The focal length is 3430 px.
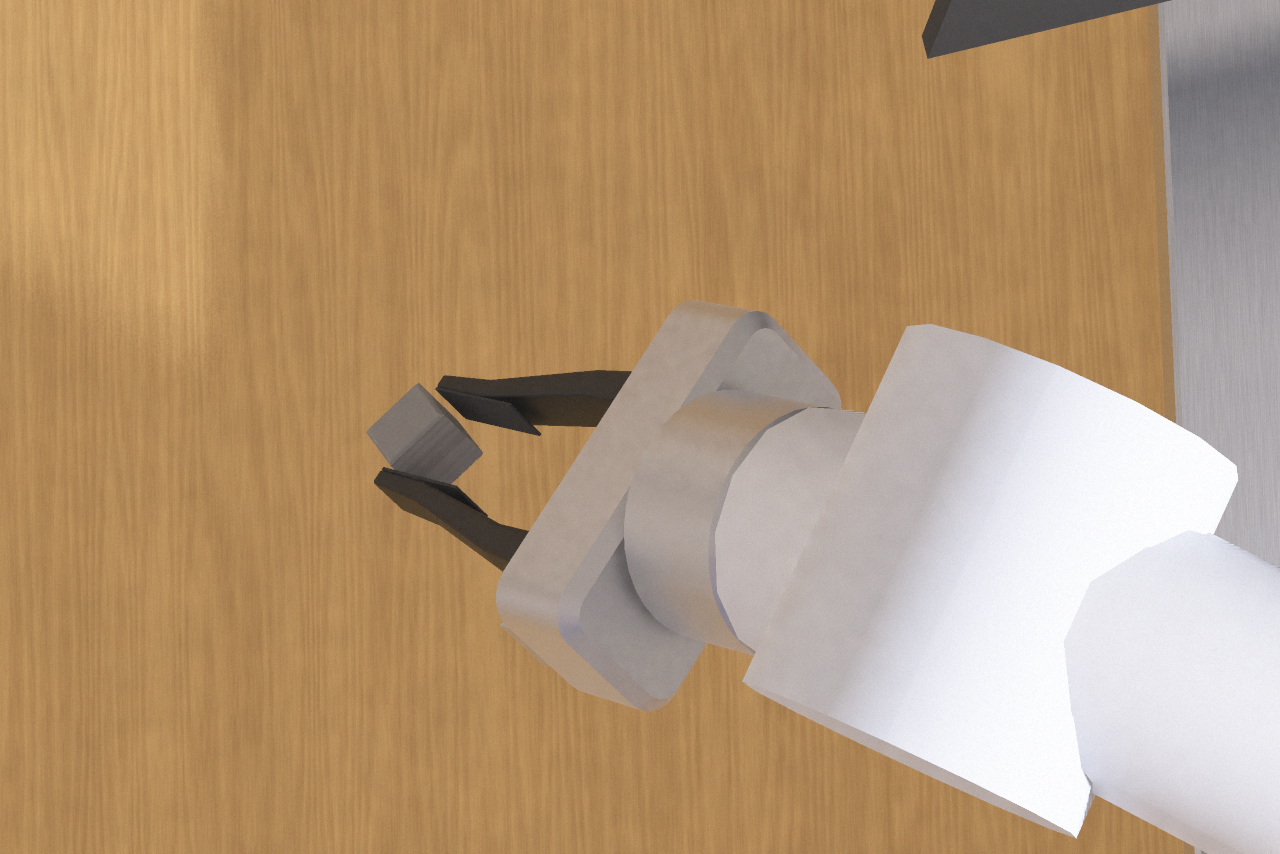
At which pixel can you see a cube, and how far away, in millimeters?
(424,438), 1100 millimeters

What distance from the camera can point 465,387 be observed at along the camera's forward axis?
3.625 ft

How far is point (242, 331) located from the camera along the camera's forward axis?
191.4cm

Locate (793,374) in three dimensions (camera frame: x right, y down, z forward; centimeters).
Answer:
(4.6, -1.6, 102.1)

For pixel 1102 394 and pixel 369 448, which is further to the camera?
pixel 369 448

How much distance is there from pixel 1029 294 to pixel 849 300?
0.101 m

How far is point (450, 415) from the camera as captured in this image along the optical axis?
3.675ft

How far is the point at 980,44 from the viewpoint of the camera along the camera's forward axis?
114.6 cm

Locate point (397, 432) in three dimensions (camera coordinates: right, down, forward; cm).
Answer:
(-7.8, 0.2, 110.6)

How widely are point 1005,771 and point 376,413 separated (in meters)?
1.065

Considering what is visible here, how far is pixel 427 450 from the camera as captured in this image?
3.617ft

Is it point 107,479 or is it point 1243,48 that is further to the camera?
point 107,479

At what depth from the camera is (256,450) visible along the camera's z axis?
190.7 centimetres

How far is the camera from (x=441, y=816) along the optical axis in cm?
188.7

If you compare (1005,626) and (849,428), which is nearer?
(1005,626)

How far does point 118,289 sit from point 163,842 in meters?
0.308

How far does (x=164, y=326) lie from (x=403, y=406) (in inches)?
32.46

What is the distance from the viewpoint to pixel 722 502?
95.4 cm
